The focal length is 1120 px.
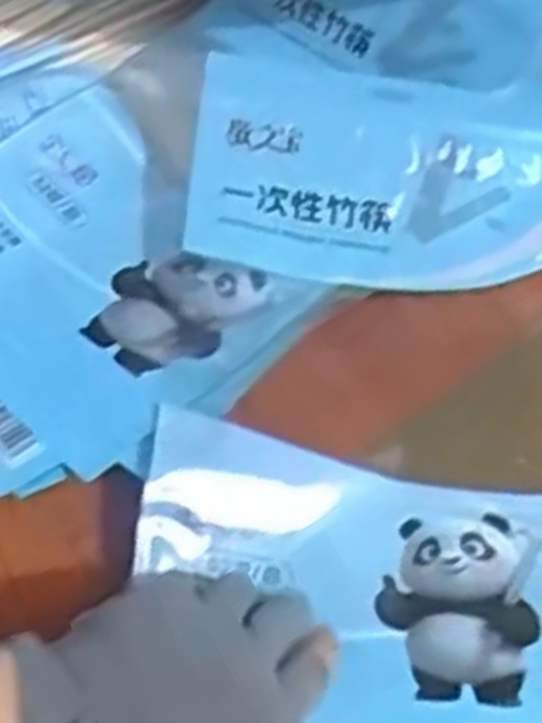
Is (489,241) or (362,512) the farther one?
(489,241)

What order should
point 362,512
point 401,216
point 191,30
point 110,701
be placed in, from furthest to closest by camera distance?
point 191,30
point 401,216
point 362,512
point 110,701

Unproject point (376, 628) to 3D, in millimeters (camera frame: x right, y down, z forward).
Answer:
(46, 116, 492)

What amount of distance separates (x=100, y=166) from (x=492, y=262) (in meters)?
0.218

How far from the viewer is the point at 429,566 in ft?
1.675

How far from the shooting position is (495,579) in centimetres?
50.8

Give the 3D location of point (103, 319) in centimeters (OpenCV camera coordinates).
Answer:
(-8.3, -2.1, 55.3)

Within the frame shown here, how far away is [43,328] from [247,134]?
0.146m

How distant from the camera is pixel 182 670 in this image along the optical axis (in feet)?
1.237

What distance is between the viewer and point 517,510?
52.4cm

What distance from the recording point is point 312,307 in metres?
0.565

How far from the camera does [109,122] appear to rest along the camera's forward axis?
2.049 feet

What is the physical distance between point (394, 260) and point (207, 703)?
274 millimetres

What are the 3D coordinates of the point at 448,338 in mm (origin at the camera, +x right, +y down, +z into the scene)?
(95, -12, 599)

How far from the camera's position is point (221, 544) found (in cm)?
49.8

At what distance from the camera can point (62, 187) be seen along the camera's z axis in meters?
0.606

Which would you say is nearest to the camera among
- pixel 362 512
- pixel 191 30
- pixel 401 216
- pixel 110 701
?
pixel 110 701

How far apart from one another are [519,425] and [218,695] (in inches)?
11.21

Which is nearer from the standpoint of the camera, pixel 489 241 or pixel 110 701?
pixel 110 701

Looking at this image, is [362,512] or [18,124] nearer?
[362,512]

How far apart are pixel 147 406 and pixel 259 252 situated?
106 mm

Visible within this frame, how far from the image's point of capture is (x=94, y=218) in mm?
599

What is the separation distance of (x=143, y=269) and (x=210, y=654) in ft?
0.798
